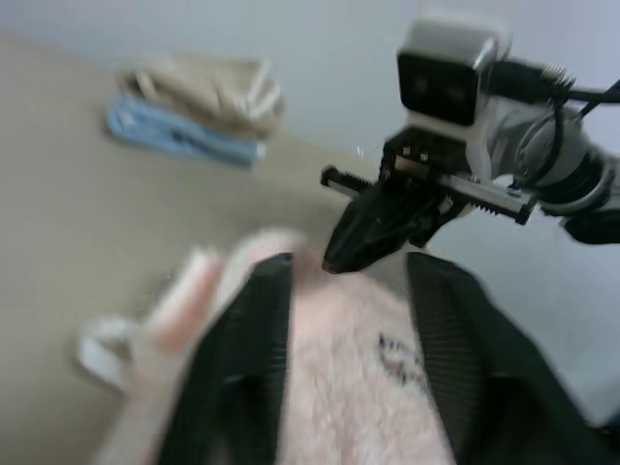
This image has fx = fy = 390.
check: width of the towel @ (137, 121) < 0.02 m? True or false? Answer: False
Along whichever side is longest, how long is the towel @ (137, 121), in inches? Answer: Estimated 5.6 in.
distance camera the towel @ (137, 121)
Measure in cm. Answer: Depth: 33.7 cm.
